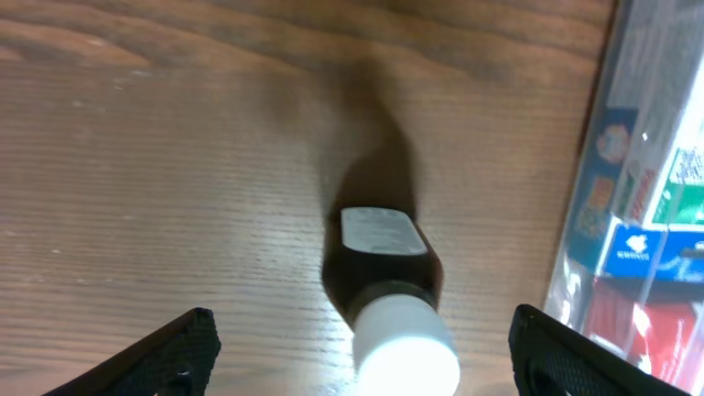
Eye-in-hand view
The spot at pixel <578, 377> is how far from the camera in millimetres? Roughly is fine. Approximately 66 millimeters
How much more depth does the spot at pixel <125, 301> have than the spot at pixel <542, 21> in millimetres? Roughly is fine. Approximately 32 millimeters
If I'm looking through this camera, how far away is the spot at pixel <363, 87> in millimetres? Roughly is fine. Approximately 181 millimeters
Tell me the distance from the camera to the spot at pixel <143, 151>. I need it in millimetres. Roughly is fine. Approximately 184 millimeters
